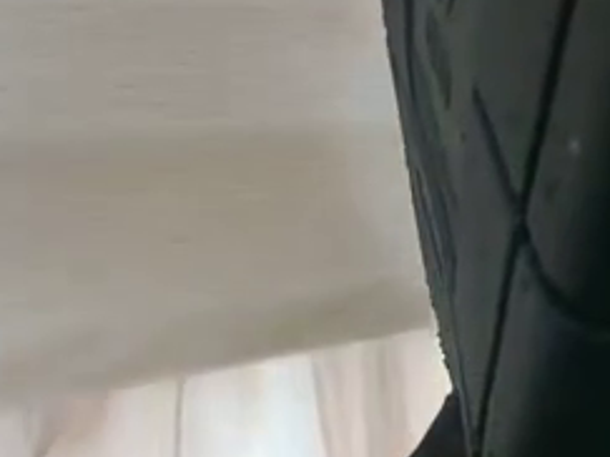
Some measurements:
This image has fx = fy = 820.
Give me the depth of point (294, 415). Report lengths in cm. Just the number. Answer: 32.8
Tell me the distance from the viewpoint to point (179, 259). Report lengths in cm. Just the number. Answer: 16.2
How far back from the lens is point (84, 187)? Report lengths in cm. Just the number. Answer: 15.6
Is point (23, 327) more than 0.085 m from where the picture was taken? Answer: yes
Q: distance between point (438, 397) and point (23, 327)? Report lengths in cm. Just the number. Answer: 23.0
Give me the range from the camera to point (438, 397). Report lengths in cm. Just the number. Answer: 34.9
